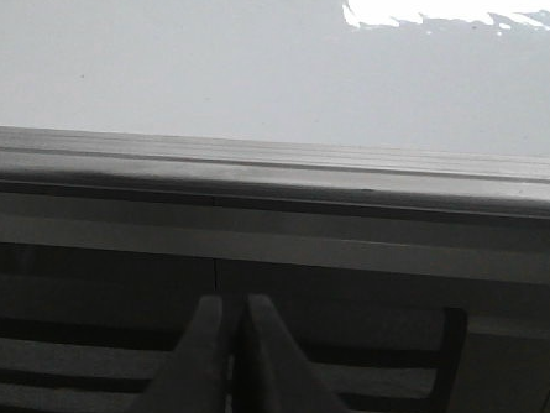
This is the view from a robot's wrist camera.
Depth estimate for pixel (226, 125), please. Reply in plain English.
The range from the camera to pixel (226, 125) is 23.9 cm.

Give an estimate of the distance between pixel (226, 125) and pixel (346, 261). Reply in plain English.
A string stretched from pixel (226, 125) to pixel (346, 261) would measure 7.2 cm.

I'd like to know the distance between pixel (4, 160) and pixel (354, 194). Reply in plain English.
The straight-line distance between pixel (4, 160) and pixel (354, 194) is 13.8 cm.

